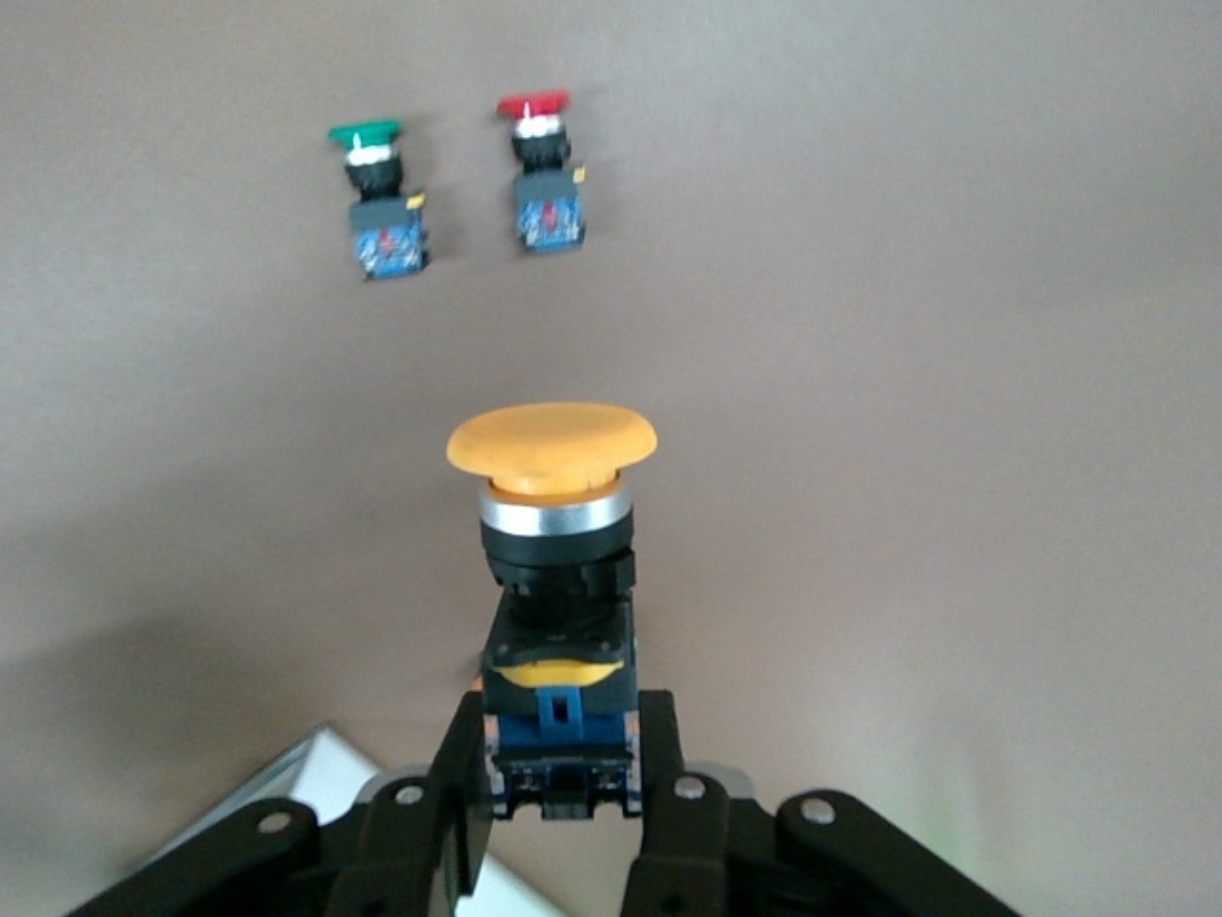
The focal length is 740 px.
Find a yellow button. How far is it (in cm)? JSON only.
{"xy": [562, 447], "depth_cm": 13.1}
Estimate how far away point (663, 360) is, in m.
0.455
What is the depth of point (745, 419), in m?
0.472
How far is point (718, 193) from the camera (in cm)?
41.8
